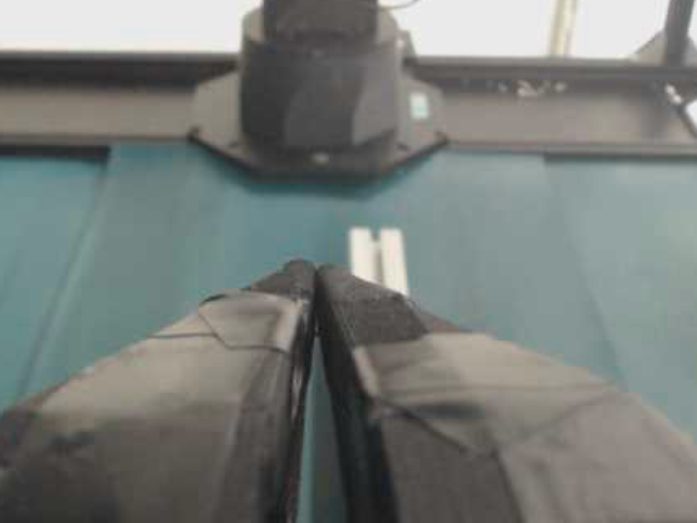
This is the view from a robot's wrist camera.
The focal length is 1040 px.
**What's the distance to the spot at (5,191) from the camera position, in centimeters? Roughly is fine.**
The depth is 77 cm.

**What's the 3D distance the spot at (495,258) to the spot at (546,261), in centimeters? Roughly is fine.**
That's roughly 3 cm.

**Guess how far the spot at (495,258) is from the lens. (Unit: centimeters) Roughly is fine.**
Maybe 71 cm.

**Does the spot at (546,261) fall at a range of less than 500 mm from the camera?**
no

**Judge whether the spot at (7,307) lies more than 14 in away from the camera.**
yes

